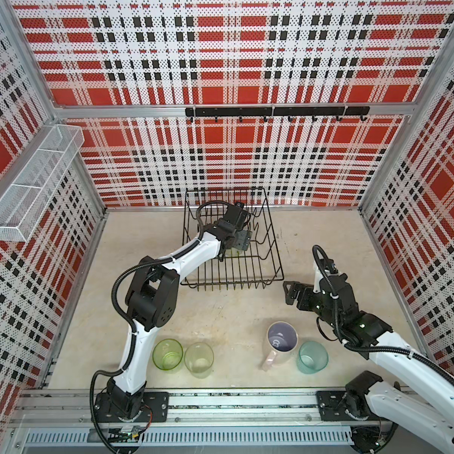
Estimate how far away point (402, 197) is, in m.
1.02
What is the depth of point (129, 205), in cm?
128.5
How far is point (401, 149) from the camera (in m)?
1.00
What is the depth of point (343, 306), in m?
0.60
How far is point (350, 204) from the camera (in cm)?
126.0
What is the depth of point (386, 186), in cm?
111.7
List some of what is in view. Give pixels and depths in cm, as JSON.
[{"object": "pale green glass cup", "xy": [199, 352], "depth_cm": 73.9}, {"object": "green glass cup", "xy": [168, 352], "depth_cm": 83.2}]
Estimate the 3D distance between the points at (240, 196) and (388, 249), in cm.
62.9
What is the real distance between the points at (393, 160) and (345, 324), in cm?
74.0
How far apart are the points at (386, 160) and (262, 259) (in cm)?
60.9
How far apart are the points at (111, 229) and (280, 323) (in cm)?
80.0
